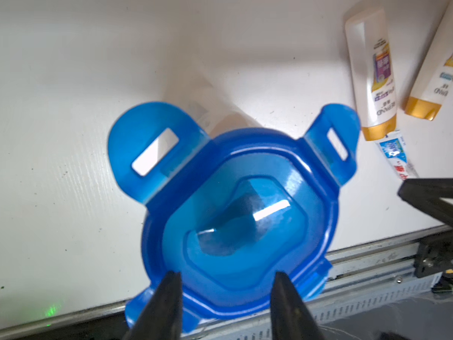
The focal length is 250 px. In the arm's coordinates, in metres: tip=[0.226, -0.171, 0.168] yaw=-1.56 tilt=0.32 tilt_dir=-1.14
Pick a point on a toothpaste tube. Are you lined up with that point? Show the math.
Toothpaste tube: at (393, 145)
Where the gripper would land: (177, 142)
Gap right in the image ~ 0.239 m
Gap up in the image ~ -0.022 m
Image right, in the arm's axes = (cos(yaw), sin(yaw)) = (cos(-1.56), sin(-1.56)) = (0.011, -1.000)
Image up, in the arm's axes = (-sin(yaw), cos(yaw)) = (1.000, 0.011)
Move = gap right * image right + gap up * image up = 0.239 * (0.011, -1.000) + (-0.022) * (1.000, 0.011) = (-0.019, -0.239) m
New position = tip + move = (0.226, -0.171) + (-0.019, -0.239) = (0.207, -0.410) m
Length of the move = sqrt((-0.019)**2 + (-0.239)**2) = 0.240 m
Lined up (within 0.02 m)? 0.240 >= 0.02, so no
